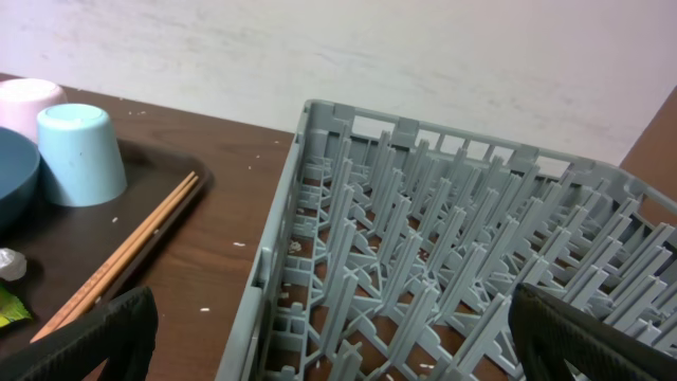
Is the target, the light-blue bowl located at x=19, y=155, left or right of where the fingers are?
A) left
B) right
A
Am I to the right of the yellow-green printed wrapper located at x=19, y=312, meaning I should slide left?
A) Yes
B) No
A
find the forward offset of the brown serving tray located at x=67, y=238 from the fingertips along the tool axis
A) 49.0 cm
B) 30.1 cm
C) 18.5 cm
C
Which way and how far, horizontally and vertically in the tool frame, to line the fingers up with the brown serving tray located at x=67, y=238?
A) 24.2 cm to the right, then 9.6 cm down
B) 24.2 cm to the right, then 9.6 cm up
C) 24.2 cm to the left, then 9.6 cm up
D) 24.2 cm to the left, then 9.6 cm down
D
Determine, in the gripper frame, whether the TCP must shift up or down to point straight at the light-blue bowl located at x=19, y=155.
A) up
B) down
B
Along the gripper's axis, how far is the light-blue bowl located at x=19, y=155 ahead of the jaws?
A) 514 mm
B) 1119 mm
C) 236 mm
C
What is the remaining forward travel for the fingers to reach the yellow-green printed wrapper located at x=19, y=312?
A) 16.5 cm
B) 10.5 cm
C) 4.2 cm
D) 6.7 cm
B
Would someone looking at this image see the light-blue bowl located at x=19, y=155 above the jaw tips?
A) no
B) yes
B
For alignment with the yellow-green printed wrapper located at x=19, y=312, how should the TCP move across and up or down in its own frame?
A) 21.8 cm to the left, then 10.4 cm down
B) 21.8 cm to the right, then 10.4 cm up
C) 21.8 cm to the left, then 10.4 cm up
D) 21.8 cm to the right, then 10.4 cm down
A
